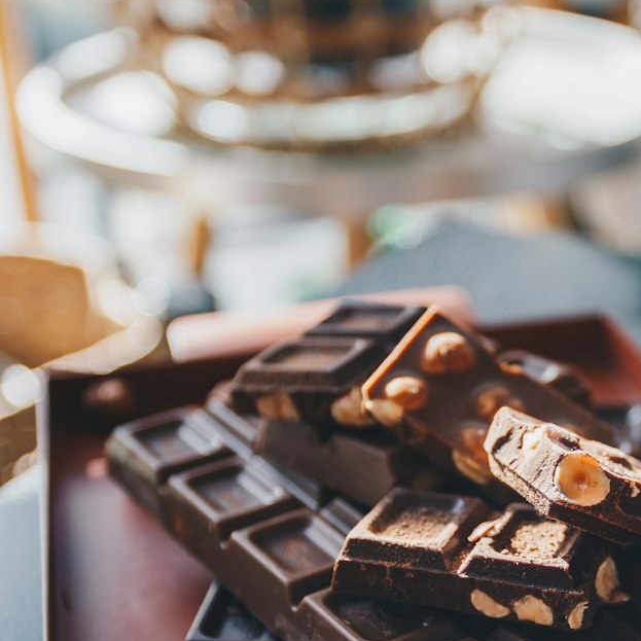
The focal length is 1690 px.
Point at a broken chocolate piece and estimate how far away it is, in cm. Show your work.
Location: (476, 560)
Edges: (347, 541), (616, 580)
Apparent span = √((616 - 347)² + (580 - 541)²) = 272 px
Actual span ≈ 4.8 cm
Distance from the camera = focal length · actual span / apparent span = 1690 · 4.8 / 272 = 29.8 cm
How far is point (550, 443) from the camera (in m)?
0.298
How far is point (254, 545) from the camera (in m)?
0.330
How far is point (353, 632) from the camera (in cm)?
30.0
